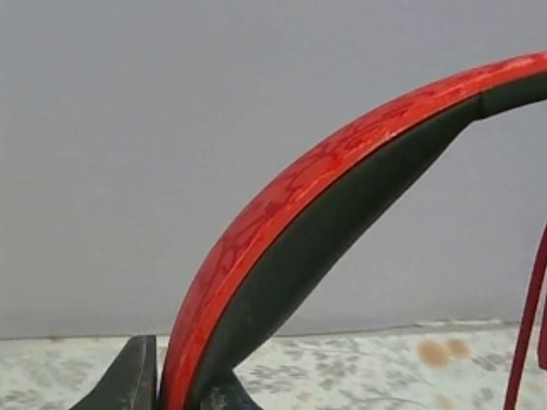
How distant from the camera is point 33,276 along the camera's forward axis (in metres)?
0.63

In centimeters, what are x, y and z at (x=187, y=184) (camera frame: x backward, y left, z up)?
(-59.4, 7.7, 1.8)

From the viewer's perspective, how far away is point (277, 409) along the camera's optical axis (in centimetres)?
71.1

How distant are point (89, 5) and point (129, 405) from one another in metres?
0.40

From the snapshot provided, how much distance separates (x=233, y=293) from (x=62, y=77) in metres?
0.42

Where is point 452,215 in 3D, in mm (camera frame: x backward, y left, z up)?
(-726, -184, -13)

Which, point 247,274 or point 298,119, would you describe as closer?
point 247,274

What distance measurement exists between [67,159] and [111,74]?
0.09 metres

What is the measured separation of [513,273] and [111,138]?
53.7 cm

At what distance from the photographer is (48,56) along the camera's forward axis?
1.533ft

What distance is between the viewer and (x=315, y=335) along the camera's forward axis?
797 mm

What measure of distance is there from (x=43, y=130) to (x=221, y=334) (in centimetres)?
44.4

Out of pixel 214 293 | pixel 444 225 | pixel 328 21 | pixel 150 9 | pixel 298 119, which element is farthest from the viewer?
pixel 444 225

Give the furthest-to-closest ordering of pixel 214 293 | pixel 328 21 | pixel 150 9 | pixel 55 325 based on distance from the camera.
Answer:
1. pixel 55 325
2. pixel 328 21
3. pixel 150 9
4. pixel 214 293

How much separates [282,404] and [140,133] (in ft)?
1.14

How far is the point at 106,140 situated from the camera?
535 millimetres

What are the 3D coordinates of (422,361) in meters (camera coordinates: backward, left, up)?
(-0.822, -0.178, -0.190)

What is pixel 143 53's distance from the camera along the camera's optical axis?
1.604ft

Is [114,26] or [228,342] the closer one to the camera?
[228,342]

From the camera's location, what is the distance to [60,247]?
0.61 meters

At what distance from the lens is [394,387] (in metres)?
0.78

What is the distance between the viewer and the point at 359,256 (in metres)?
0.73

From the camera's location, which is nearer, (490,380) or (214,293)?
(214,293)
